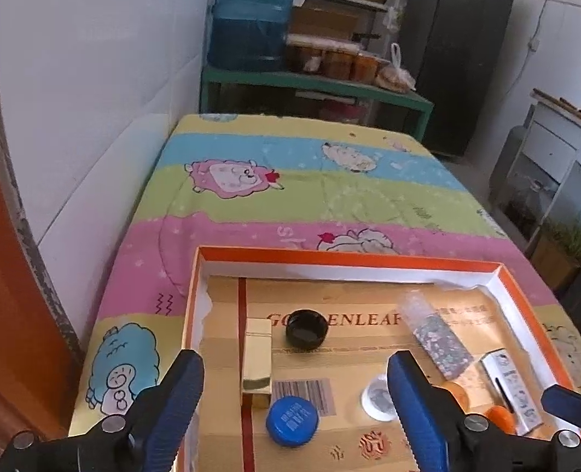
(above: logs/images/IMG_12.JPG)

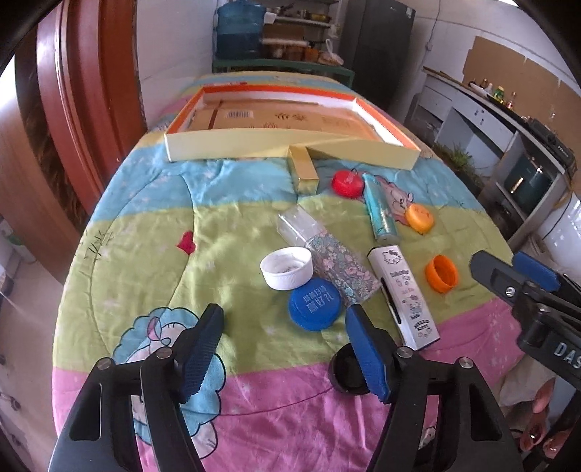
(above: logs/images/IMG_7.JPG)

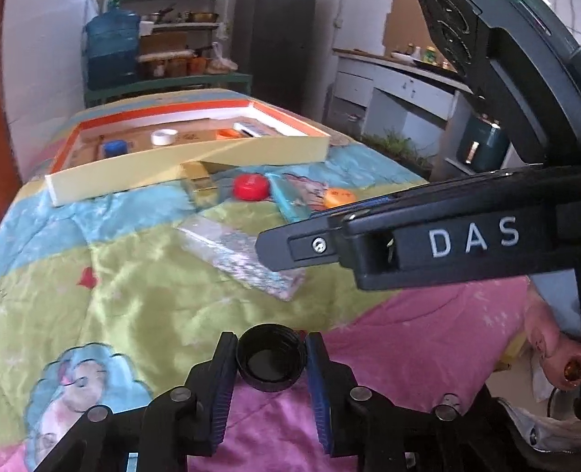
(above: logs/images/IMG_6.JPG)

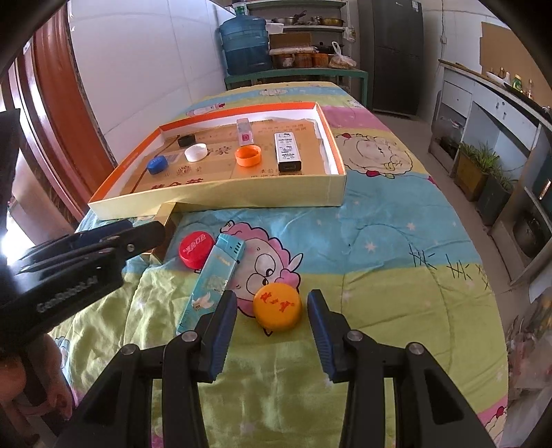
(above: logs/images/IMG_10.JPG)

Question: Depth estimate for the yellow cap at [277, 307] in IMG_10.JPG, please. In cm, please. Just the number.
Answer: 12.0

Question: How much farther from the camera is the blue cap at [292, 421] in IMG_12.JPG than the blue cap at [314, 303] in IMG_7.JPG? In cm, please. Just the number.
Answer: 4.7

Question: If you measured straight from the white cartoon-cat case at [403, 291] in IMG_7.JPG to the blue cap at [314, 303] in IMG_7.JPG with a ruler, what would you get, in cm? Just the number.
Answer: 6.3

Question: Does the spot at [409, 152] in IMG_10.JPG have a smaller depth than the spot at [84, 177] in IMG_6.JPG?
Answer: no

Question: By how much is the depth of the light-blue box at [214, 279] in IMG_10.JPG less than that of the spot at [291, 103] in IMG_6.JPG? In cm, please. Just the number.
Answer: 230.2

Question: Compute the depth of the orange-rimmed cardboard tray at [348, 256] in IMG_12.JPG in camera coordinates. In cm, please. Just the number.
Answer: 27.8

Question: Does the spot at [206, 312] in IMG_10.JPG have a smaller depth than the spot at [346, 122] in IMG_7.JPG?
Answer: yes

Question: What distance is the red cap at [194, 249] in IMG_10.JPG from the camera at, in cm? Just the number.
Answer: 15.3

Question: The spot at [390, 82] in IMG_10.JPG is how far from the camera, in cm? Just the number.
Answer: 142.0

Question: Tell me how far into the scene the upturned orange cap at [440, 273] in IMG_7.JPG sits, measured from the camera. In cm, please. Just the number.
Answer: 15.5

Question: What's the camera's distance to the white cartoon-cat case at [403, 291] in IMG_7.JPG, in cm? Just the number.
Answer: 13.2

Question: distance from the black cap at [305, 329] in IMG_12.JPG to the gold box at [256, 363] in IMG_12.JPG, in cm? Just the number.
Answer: 5.3

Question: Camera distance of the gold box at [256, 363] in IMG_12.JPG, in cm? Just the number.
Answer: 19.5

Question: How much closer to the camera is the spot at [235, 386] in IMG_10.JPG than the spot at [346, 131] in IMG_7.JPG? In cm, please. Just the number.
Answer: 19.1

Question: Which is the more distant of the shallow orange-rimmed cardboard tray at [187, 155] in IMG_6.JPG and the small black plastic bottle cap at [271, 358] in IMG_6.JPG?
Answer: shallow orange-rimmed cardboard tray

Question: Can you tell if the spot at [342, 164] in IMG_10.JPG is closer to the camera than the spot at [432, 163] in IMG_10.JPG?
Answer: yes

